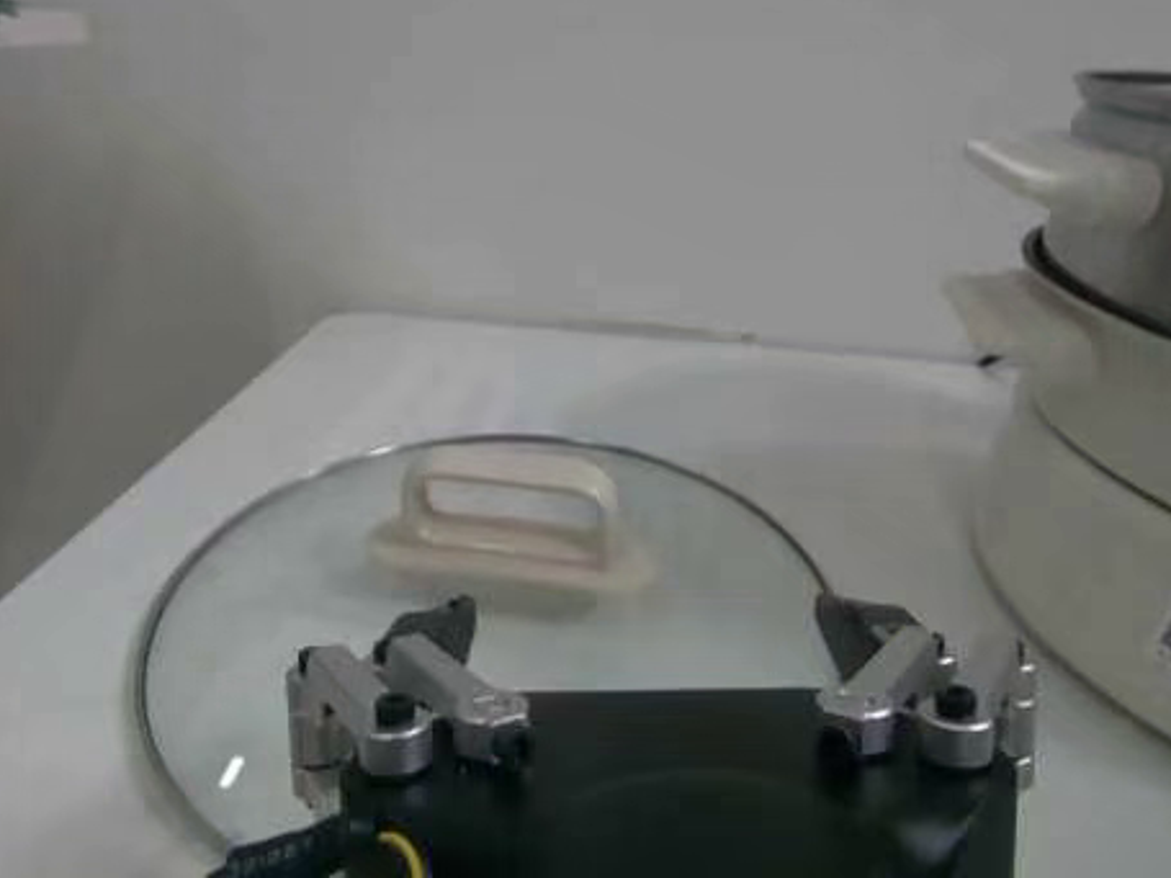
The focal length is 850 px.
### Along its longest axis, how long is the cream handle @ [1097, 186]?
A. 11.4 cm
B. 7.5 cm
B

